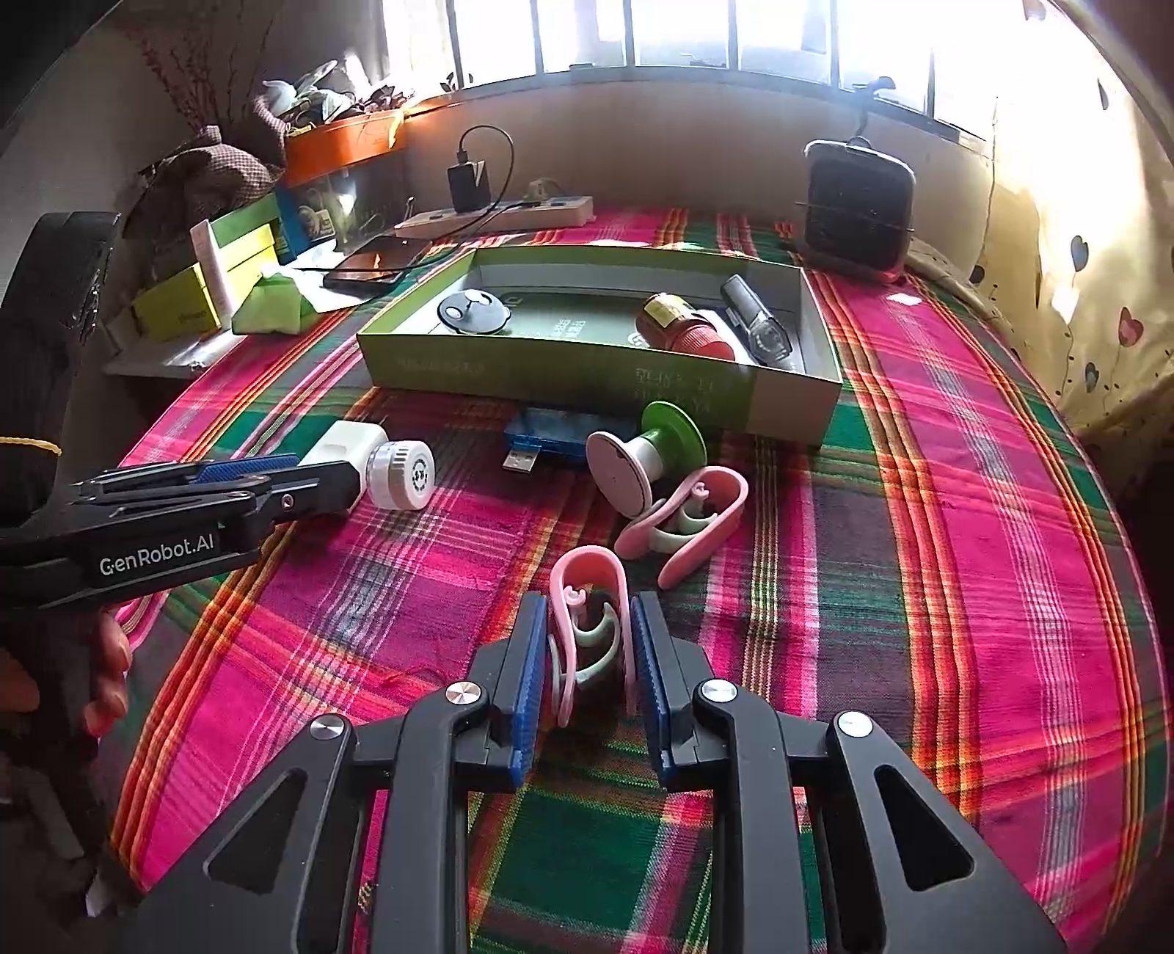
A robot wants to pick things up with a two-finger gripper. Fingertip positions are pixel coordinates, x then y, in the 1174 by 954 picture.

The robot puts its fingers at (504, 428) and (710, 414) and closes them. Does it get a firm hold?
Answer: No

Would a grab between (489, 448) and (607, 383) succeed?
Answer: No

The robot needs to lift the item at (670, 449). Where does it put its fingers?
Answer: [[503, 498], [737, 467]]

